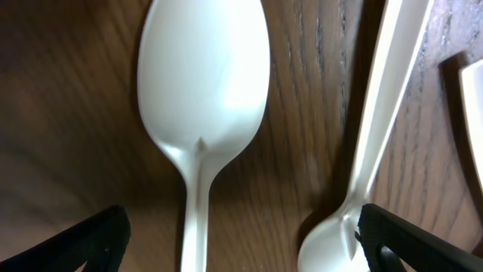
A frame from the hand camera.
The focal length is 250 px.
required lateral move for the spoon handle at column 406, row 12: right
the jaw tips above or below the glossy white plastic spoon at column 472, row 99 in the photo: below
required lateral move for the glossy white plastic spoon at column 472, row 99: right
